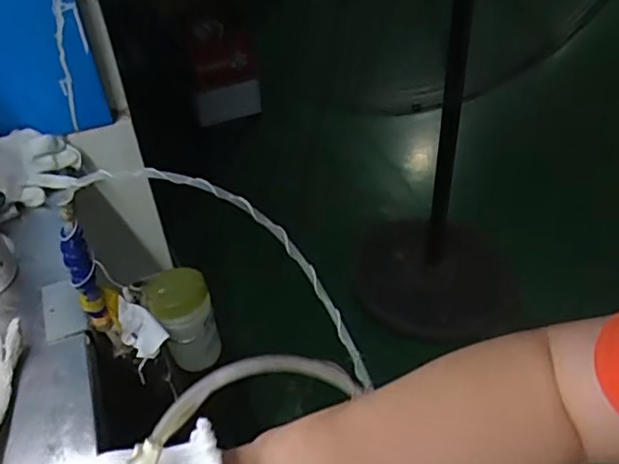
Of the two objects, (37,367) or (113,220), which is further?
(113,220)

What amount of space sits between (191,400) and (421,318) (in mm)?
1467

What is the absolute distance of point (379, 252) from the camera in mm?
1672

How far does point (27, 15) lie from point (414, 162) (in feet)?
6.83

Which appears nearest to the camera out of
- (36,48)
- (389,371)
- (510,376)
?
(510,376)

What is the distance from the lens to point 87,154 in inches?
37.71

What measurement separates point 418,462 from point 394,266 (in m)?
1.37

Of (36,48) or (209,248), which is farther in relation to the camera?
(209,248)

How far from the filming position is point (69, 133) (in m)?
0.94

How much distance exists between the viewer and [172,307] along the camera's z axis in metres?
0.73

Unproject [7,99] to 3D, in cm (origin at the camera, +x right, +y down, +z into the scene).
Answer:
(-46.5, -20.4, 92.4)

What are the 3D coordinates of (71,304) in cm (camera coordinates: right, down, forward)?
(-27.1, 8.3, 69.4)

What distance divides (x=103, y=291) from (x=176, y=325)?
11.3 cm

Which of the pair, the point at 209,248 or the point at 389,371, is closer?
the point at 209,248

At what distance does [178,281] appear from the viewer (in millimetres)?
760

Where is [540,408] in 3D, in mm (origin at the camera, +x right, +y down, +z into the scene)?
(124, 95, 340)

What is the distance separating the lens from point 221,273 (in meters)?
1.27

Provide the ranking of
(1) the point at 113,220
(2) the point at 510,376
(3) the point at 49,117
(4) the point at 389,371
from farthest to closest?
(4) the point at 389,371, (1) the point at 113,220, (3) the point at 49,117, (2) the point at 510,376

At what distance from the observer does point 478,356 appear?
1.232 feet

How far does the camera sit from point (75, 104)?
0.90m

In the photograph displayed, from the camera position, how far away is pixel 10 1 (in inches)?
31.28

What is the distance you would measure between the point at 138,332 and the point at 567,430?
0.52 meters

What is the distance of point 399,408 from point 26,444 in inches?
16.54
